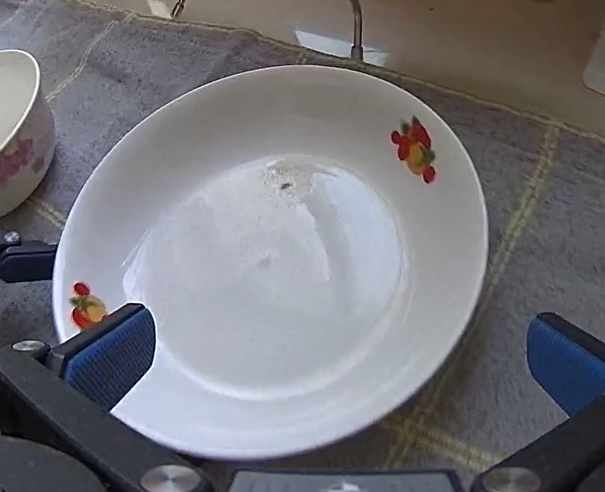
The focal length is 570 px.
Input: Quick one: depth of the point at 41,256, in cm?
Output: about 23.8 centimetres
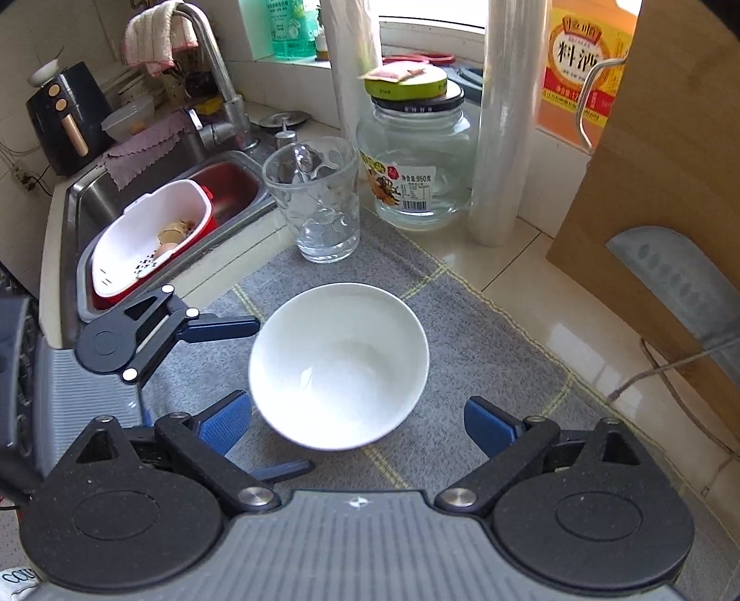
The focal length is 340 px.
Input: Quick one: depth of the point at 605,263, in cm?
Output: about 18.5 centimetres
